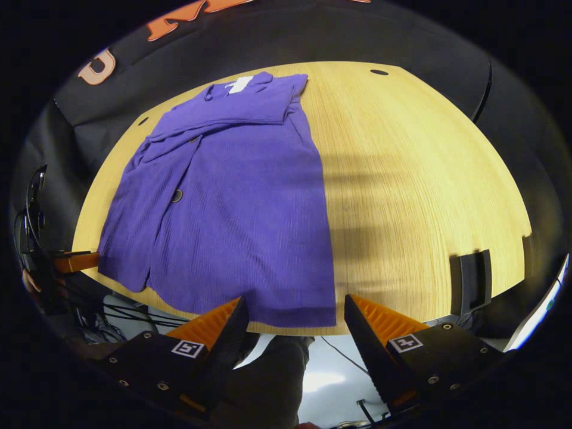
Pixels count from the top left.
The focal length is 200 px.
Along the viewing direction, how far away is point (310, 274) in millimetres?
177
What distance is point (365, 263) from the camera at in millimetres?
174
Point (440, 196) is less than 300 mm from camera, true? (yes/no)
Yes.
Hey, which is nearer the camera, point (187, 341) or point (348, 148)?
point (187, 341)
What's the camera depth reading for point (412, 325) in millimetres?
78
